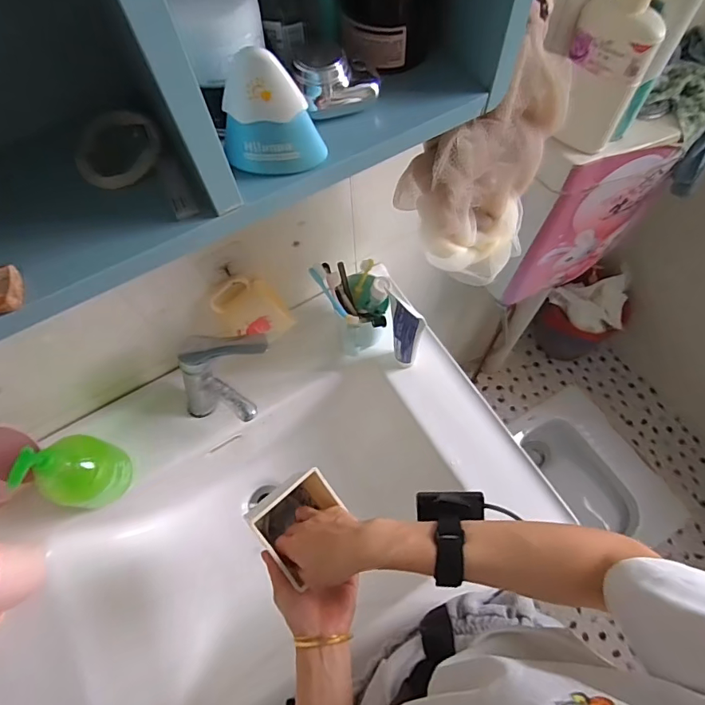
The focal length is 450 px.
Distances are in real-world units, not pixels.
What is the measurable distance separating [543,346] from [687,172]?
2.801 ft

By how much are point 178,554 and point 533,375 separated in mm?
1237

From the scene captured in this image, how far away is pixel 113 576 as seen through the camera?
632mm

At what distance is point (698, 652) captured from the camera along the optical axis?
28.6 centimetres

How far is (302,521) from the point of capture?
1.690 feet

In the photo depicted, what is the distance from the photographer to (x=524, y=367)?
1.543 metres

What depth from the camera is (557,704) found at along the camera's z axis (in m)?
0.264

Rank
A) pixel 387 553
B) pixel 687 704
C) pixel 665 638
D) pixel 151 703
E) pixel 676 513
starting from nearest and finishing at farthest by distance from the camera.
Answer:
pixel 687 704 → pixel 665 638 → pixel 387 553 → pixel 151 703 → pixel 676 513

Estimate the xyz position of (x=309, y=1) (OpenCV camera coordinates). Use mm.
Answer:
(-30, -244, 314)

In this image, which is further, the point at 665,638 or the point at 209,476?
the point at 209,476

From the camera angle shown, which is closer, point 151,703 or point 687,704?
point 687,704

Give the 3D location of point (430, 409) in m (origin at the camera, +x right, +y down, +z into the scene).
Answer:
(0.115, 0.084, 0.663)

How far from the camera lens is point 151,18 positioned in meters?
0.188

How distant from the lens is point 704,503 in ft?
4.295

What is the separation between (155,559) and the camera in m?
0.669

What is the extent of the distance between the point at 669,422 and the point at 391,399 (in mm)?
1188

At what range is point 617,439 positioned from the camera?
141.1 centimetres

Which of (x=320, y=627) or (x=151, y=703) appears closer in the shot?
(x=320, y=627)

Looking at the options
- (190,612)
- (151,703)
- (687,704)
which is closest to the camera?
(687,704)

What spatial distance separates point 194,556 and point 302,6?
2.277 feet

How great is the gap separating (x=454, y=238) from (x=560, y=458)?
4.198 feet

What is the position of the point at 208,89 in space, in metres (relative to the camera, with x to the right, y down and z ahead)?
(-0.089, -0.164, 0.284)

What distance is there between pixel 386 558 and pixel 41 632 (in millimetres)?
446
